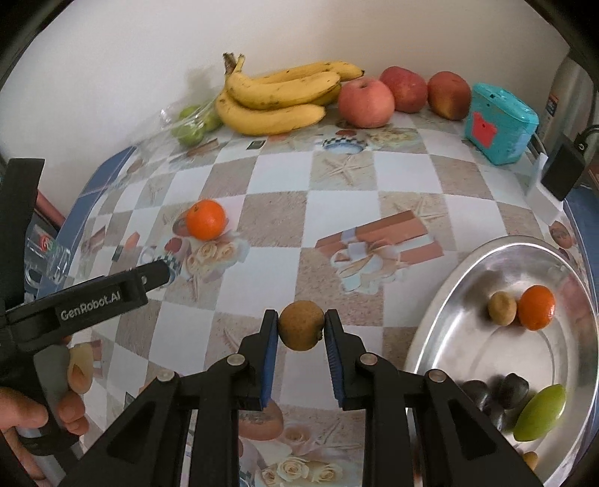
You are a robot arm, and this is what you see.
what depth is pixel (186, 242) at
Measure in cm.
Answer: 22.5 centimetres, roughly.
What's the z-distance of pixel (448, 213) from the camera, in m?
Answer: It's roughly 0.175 metres from the lens.
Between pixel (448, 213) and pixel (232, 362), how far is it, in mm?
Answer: Around 205 millimetres, point to point.
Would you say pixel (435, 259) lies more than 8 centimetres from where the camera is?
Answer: Yep.
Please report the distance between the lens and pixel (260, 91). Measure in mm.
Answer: Around 240 millimetres.
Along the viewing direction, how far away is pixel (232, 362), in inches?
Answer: 3.0 inches from the camera.
